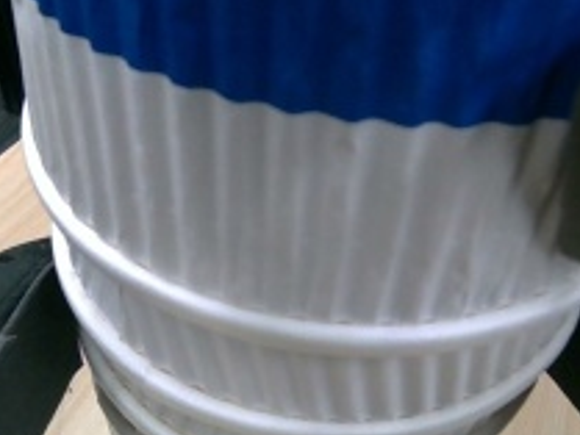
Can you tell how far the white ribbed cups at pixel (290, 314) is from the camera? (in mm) 55 mm from the camera.
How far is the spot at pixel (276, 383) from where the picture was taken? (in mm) About 61 mm from the camera.
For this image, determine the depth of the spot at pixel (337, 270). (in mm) The depth is 52 mm.
